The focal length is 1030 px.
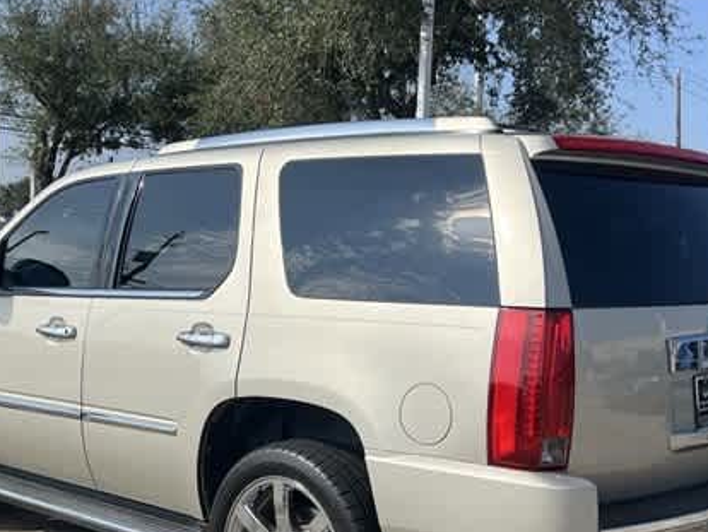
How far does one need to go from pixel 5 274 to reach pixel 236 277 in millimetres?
1592

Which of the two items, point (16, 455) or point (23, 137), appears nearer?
point (16, 455)

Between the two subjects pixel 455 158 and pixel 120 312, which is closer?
pixel 455 158

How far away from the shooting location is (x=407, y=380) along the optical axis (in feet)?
10.3

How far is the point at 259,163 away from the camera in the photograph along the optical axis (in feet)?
12.6

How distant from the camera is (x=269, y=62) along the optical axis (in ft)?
52.0

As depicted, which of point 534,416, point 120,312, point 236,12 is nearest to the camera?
point 534,416

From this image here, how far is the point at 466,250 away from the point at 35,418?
2220mm

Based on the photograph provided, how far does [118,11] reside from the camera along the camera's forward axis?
26.2 m

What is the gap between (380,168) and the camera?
3490 millimetres

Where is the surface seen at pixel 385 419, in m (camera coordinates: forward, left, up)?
(3.14, -0.10, -0.47)

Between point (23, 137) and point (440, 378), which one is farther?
point (23, 137)

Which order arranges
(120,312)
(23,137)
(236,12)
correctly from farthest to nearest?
(23,137) → (236,12) → (120,312)

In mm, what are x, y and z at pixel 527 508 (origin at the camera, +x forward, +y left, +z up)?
(2888, -488, -683)

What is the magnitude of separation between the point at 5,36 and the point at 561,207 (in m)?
24.9

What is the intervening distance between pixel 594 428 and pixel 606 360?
204 millimetres

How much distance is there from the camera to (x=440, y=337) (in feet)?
10.1

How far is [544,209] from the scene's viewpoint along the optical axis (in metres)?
3.12

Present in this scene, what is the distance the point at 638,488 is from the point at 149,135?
2523 cm

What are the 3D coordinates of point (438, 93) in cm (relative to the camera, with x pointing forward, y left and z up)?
(1928, -156, 319)

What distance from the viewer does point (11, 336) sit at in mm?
4541

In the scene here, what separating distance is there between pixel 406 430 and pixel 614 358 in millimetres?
654

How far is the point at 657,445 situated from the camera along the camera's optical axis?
317cm
